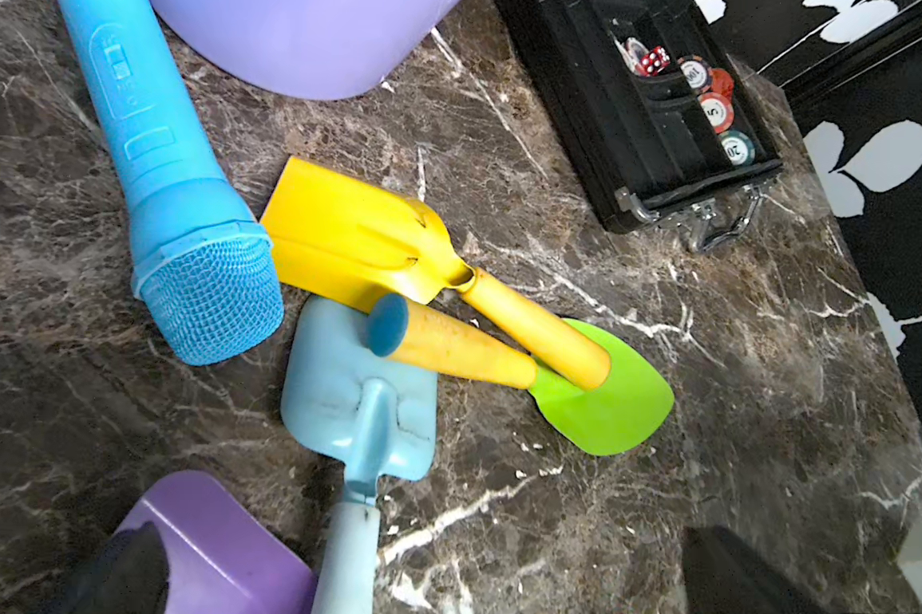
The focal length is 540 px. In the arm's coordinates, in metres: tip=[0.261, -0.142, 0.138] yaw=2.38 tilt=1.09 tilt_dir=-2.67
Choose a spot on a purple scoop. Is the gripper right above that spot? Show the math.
Purple scoop: pixel (215, 595)
Going straight down, the gripper lands at: (241, 562)
Gap right in the image ≈ -0.006 m
Gap up in the image ≈ -0.008 m
Image right, in the arm's axes = (cos(yaw), sin(yaw)) = (cos(2.38), sin(2.38)) = (-0.724, 0.690)
Image up, in the arm's axes = (-sin(yaw), cos(yaw)) = (-0.690, -0.724)
Move = gap right × image right + gap up × image up = -0.006 × (-0.724, 0.690) + (-0.008) × (-0.690, -0.724) = (0.010, 0.002) m
New position = tip + move = (0.261, -0.142) + (0.010, 0.002) = (0.271, -0.140) m
Length of the move = √(0.010² + 0.002²) = 0.010 m
Lined up (within 0.02 m)? 0.010 < 0.02, so yes
